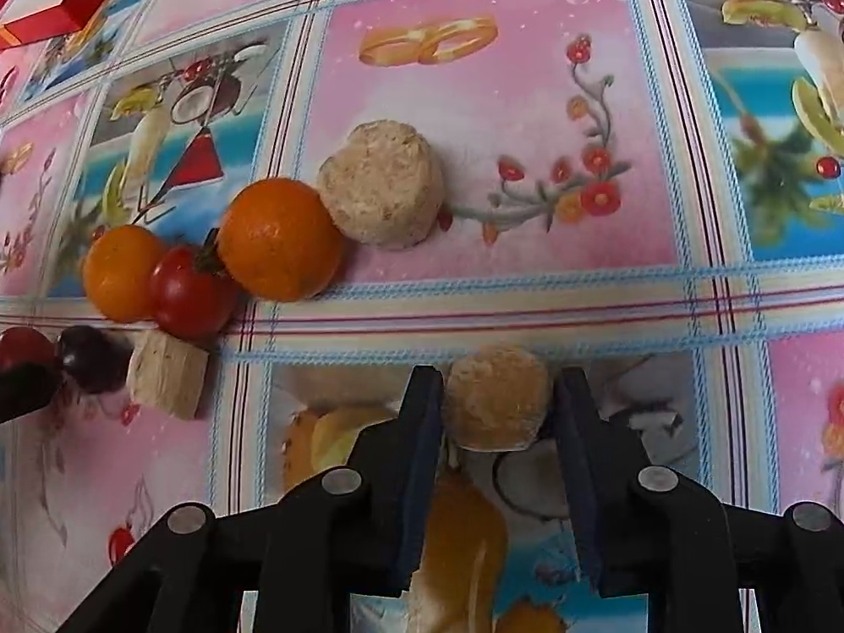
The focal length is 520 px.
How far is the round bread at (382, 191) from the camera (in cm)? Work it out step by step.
True size ~ 3.4 cm
Edges: (344, 234), (428, 140)
Apparent size = sqrt((428 - 344)**2 + (234 - 140)**2) = 126 px
Distance = focal length * true size / apparent size = 520 * 3.4 / 126 = 14.0 cm
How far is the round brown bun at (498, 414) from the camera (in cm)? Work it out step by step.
True size ~ 2.4 cm
Edges: (498, 347), (498, 453)
Apparent size = 453 - 347 = 106 px
Distance = focal length * true size / apparent size = 520 * 2.4 / 106 = 11.8 cm
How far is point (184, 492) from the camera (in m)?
0.134
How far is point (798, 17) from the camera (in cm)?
16.7
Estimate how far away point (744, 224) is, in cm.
14.1
